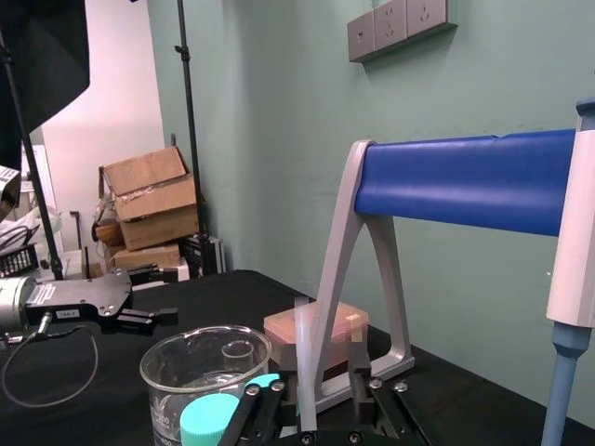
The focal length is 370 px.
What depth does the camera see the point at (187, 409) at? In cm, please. Depth: 20 cm.
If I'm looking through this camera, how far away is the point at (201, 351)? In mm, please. It's 309 mm away.
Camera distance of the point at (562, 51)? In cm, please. Roughly 55 cm.
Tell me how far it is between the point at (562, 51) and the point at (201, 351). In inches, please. Around 26 in, point to point.
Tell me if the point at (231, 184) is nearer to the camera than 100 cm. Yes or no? No.
